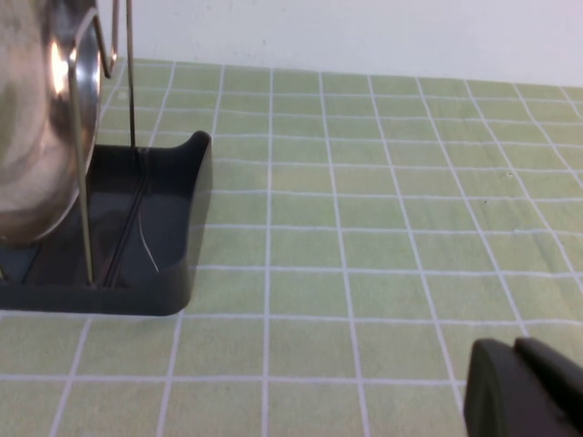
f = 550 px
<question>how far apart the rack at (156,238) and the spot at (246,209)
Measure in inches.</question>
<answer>2.7 in</answer>
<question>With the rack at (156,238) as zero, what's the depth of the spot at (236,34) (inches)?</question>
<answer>6.5 in</answer>
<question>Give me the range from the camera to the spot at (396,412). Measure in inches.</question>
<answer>11.5 in</answer>
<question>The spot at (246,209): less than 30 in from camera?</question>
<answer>yep</answer>
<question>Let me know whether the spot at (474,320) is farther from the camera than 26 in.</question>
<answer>nope</answer>
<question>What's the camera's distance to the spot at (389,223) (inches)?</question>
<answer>16.1 in</answer>
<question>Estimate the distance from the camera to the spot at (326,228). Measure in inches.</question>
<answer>15.7 in</answer>
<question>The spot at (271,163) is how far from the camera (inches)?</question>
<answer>17.8 in</answer>
